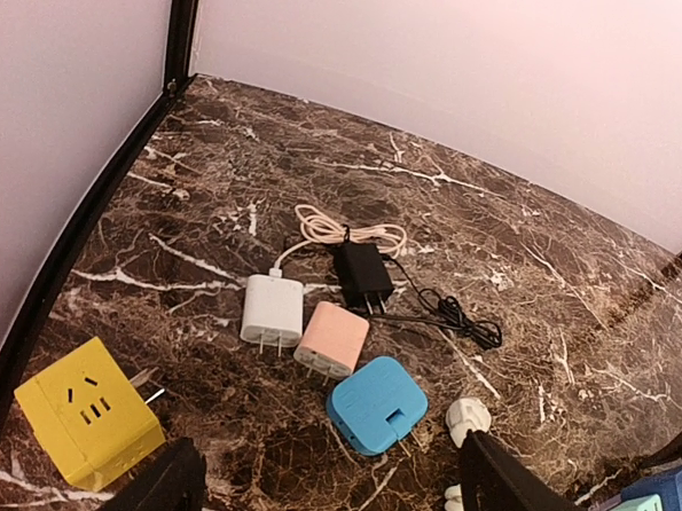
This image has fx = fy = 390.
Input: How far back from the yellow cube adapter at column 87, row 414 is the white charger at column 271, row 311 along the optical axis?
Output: 11.2 centimetres
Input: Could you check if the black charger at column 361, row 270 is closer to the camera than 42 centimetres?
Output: yes
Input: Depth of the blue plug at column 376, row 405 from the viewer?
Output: 25.7 centimetres
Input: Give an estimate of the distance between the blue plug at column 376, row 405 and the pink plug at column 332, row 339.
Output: 5.5 centimetres
